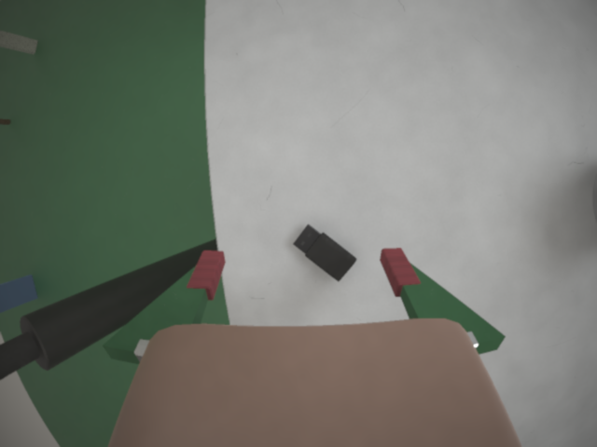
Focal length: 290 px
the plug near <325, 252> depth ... 15 cm
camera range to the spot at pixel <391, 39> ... 13 cm
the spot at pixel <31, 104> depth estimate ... 122 cm
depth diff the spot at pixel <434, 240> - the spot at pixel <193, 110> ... -78 cm
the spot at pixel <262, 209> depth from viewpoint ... 17 cm
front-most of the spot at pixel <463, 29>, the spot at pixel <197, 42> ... The spot at pixel <463, 29>
